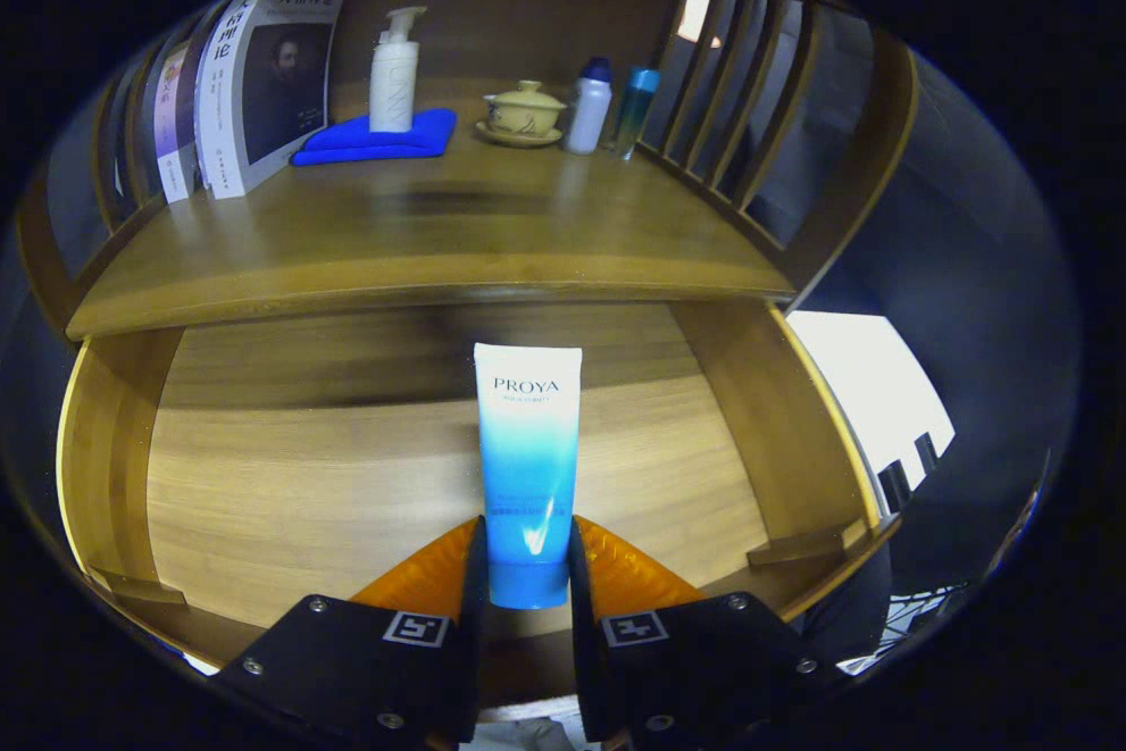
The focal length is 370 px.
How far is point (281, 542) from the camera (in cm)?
16.8
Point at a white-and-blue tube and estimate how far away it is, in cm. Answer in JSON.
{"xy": [527, 453], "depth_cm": 12.0}
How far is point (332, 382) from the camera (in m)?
0.239
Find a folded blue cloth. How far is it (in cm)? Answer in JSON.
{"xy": [378, 138], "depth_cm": 23.9}
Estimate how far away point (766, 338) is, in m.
0.229
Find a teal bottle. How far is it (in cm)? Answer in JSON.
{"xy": [635, 109], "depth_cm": 28.8}
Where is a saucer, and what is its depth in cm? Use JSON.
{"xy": [519, 140], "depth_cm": 28.3}
